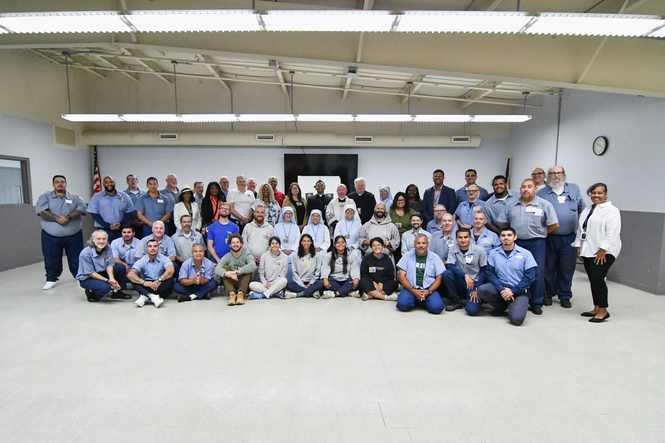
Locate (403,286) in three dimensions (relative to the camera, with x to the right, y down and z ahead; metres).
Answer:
(0.94, 0.87, 4.23)

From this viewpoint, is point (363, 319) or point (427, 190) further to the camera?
point (427, 190)

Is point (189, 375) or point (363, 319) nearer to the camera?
point (189, 375)

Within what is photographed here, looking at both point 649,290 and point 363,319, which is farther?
point 649,290

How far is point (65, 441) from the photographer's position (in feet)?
6.04

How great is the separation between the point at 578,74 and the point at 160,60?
7.70m

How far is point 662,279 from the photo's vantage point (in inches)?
184

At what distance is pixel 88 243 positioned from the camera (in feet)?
14.5

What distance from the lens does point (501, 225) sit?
175 inches

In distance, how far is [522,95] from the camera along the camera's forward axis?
8.02 meters

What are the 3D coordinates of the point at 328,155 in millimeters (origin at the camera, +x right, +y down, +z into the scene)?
(-118, -1935, 9250)

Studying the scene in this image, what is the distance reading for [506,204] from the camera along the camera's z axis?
4297mm

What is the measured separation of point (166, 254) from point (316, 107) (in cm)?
622

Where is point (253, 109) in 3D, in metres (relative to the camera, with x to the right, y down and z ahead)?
(-2.26, -3.21, 9.09)

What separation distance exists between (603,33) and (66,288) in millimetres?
7638

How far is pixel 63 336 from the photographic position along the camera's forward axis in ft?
10.7

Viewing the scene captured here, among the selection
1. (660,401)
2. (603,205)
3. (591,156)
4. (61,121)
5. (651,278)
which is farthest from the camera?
(61,121)

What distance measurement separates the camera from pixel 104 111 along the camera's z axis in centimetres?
897

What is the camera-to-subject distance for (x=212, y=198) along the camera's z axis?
5.50 metres

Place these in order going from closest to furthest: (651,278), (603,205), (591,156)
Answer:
(603,205) < (651,278) < (591,156)

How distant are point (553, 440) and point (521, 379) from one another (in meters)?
0.64

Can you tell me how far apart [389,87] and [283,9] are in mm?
5985

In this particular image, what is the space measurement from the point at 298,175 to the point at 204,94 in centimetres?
352
